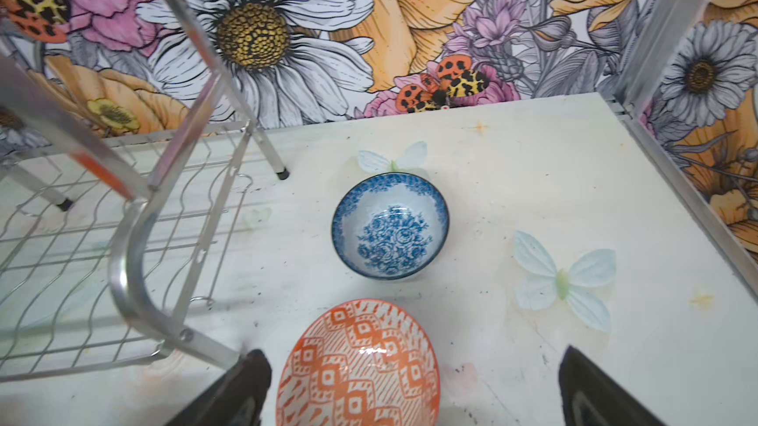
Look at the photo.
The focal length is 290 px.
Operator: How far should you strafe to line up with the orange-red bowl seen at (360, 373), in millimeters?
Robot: Left 43 millimeters
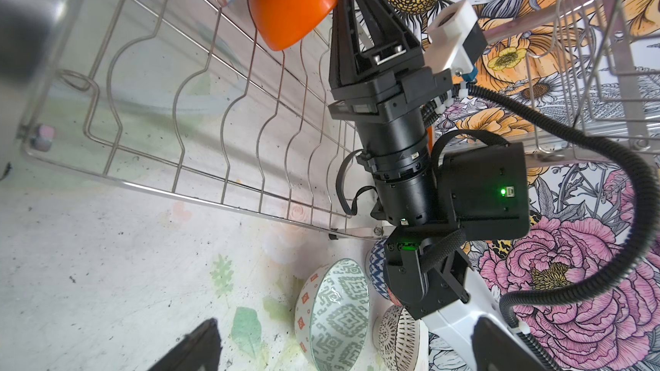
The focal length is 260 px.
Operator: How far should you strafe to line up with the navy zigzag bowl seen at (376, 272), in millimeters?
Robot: Right 50 millimeters
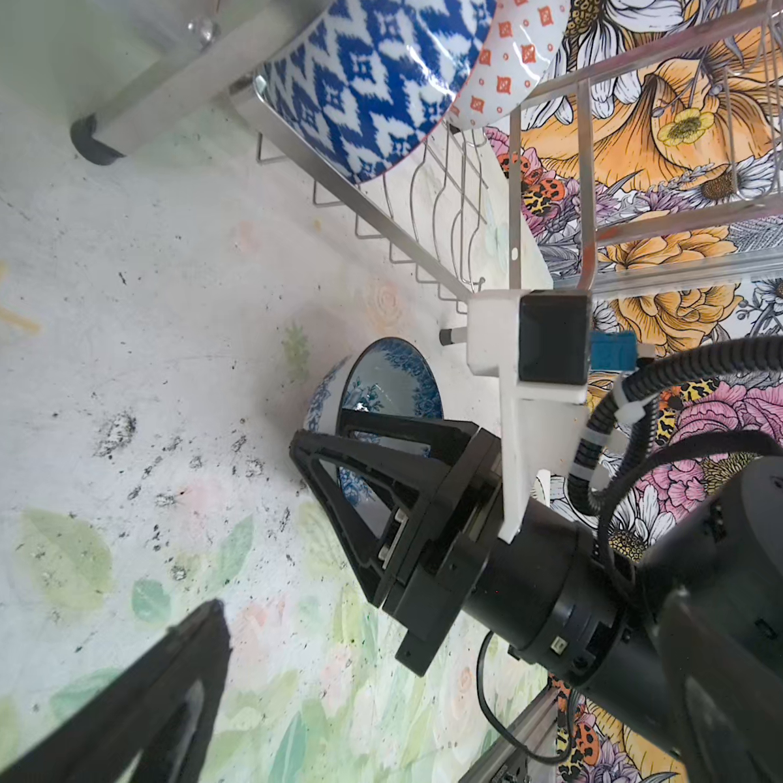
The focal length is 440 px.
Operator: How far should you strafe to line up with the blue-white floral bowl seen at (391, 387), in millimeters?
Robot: Left 34 millimeters
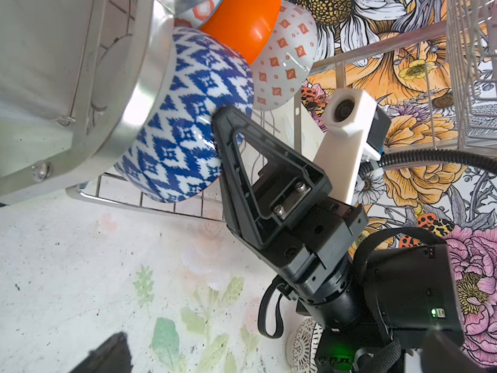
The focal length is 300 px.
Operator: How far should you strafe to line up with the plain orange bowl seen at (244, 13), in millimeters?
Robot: Left 24 millimeters
